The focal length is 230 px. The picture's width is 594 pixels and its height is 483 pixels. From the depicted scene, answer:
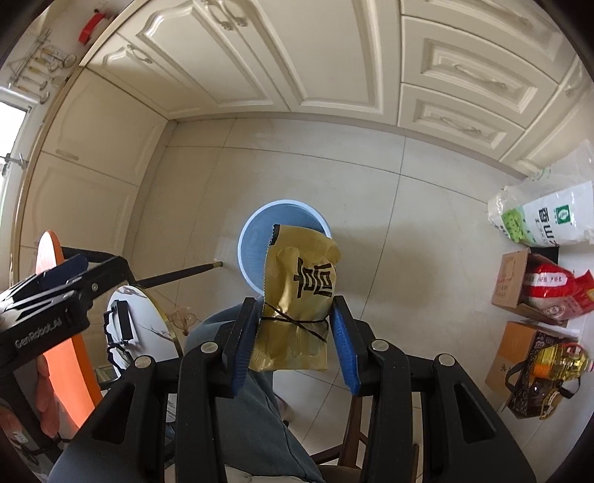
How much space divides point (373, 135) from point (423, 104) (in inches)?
10.70

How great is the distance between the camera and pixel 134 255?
108.1 cm

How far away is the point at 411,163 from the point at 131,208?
132.3 cm

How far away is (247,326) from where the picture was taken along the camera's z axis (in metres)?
0.092

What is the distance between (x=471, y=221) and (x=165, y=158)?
4.799 feet

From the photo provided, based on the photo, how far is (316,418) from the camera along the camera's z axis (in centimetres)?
68.6

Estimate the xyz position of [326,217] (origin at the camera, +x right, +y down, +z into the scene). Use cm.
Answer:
(11.7, -9.0, 76.2)

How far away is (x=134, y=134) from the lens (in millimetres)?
869

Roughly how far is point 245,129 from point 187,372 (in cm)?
103.4

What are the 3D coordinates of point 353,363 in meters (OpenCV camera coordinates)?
(0.022, 0.042, 0.071)

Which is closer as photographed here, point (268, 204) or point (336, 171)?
point (268, 204)

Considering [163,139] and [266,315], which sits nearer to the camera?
[266,315]

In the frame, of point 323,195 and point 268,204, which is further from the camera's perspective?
point 323,195

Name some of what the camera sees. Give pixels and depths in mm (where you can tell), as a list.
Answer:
- bin [253, 238]: 605 mm
- gold snack packet [301, 275]: 108 mm
- oil bottle [557, 360]

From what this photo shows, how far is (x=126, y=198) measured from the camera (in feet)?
3.147

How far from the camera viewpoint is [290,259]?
109 millimetres

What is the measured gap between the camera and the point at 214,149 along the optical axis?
96.2 cm

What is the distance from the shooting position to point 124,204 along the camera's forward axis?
0.961m
